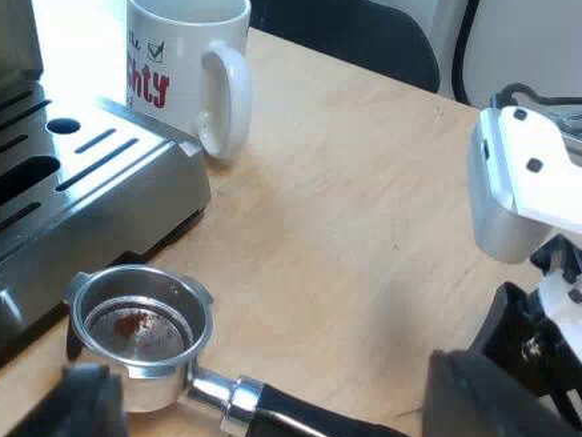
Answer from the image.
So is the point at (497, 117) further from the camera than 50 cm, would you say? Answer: Nope.
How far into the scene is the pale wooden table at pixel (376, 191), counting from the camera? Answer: 55.2 cm.
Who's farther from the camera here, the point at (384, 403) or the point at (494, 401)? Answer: The point at (384, 403).
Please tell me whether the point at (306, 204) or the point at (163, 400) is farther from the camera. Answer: The point at (306, 204).
